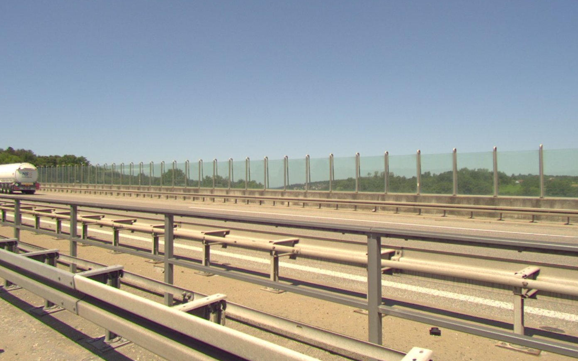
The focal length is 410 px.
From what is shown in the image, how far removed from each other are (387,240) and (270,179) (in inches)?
799

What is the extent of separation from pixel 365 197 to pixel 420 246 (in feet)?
50.2

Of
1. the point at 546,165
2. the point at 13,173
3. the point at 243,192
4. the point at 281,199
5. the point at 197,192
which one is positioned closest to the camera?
the point at 546,165

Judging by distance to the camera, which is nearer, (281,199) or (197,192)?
(281,199)

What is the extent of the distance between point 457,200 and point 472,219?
1584 mm

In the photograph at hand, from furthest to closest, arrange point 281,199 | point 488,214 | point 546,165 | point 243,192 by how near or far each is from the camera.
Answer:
point 243,192, point 281,199, point 488,214, point 546,165

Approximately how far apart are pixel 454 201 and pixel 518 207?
3038 millimetres

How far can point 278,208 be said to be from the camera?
28251mm

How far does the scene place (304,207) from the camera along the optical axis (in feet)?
94.7

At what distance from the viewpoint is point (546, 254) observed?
32.2 ft

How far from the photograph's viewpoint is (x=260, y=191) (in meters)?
31.9

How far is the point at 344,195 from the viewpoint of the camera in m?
26.9

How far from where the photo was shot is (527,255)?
964 centimetres

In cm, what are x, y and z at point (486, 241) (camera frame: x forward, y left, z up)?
(1219, -568, -172)

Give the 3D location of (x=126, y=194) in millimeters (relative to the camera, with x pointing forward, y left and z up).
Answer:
(42120, 16846, -1365)

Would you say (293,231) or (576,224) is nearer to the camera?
(293,231)

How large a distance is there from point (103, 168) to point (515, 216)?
42.7m

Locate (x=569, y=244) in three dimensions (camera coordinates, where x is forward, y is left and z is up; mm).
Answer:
(11890, -7779, -1734)

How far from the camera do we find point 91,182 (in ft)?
167

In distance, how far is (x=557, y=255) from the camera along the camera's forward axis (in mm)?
9681

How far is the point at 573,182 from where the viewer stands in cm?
1944

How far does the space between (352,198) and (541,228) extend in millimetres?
10757

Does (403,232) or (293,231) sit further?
(403,232)
